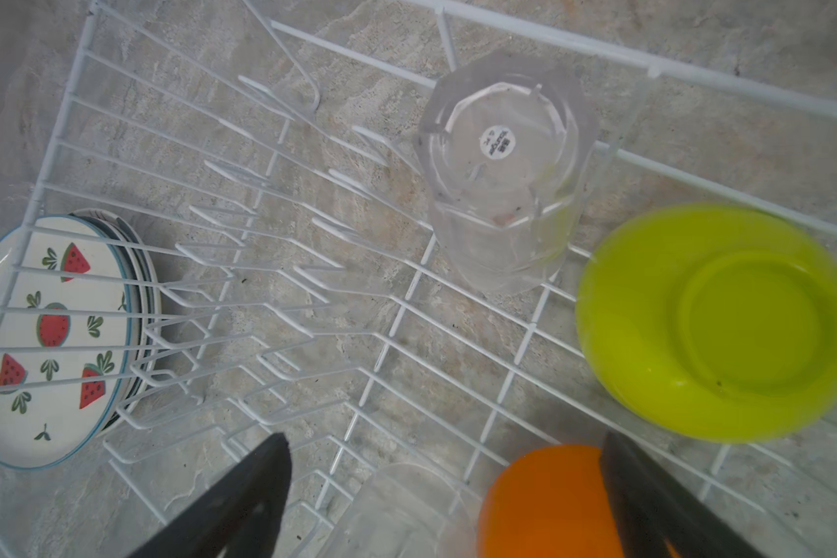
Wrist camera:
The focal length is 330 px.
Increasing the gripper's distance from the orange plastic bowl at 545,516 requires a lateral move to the left.
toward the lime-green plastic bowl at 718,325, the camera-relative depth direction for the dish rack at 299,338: closer
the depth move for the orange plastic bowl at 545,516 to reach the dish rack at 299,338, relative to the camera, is farther
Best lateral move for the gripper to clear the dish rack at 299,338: right.
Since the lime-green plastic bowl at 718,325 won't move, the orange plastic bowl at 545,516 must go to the right in the image to meet it.
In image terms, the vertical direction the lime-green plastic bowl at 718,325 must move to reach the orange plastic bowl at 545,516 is down.
